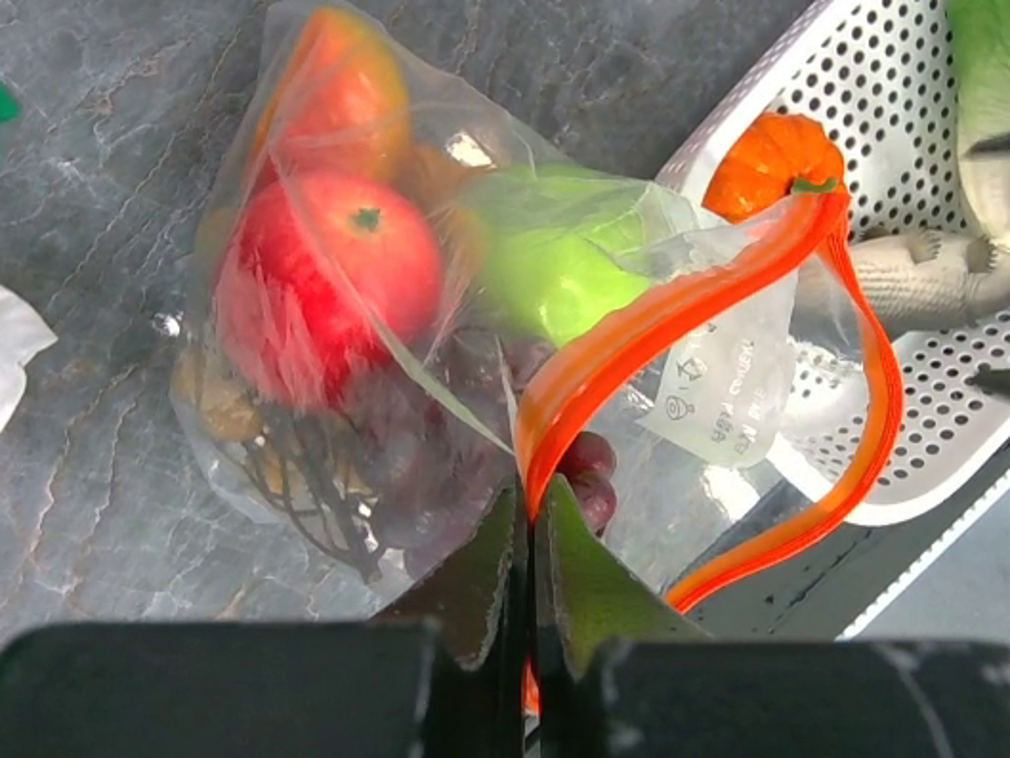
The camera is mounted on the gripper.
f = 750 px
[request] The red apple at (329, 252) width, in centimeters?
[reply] The red apple at (329, 252): about 8.1 cm.
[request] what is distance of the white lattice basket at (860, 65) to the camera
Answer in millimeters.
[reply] Its depth is about 400 mm.
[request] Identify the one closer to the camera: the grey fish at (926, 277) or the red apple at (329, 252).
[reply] That would be the red apple.
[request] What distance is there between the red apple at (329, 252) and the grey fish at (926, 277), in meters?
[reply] Best guess: 0.328 m.
